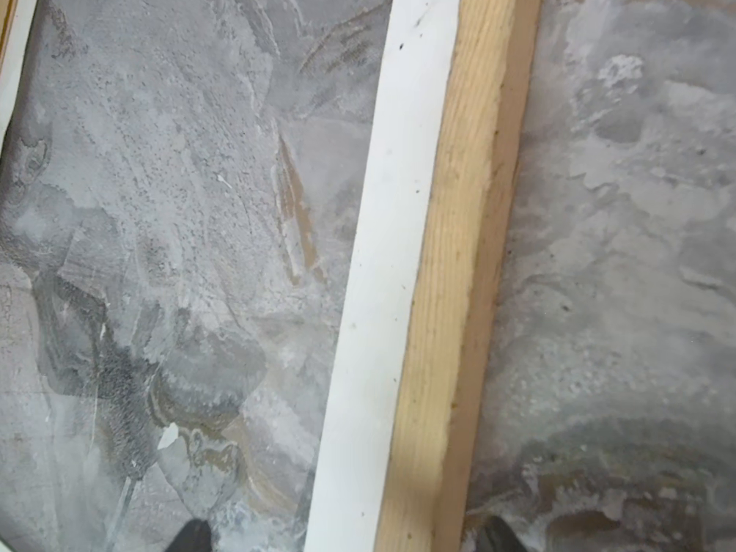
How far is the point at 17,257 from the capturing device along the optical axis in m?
0.26

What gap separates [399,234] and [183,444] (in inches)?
4.33

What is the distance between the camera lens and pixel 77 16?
0.869ft

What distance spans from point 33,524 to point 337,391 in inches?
7.08

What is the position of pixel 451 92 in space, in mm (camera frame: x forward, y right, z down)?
(120, 20, -42)

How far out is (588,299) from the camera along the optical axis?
4.63 inches

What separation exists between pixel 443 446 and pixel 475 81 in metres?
0.08

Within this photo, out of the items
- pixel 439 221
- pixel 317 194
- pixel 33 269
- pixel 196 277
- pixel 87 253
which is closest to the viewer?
pixel 439 221

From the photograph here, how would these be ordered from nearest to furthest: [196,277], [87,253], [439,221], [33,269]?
[439,221]
[196,277]
[87,253]
[33,269]

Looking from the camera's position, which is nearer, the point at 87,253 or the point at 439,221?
the point at 439,221

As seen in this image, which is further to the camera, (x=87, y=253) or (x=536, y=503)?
(x=87, y=253)

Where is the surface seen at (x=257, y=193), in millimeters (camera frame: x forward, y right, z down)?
(176, -41, -28)

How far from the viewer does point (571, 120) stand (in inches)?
4.90

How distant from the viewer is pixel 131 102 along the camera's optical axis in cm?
22.6

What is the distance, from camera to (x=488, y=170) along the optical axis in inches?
4.45

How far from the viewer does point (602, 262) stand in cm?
11.7

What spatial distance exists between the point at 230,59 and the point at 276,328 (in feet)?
0.35

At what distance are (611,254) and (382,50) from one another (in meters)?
0.09

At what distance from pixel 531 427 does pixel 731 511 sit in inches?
1.51

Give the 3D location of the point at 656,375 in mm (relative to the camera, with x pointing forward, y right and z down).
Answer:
(109, 61, 20)

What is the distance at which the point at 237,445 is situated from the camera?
0.17 m

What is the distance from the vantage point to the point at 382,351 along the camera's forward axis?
13.6 cm

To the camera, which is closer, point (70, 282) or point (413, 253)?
point (413, 253)
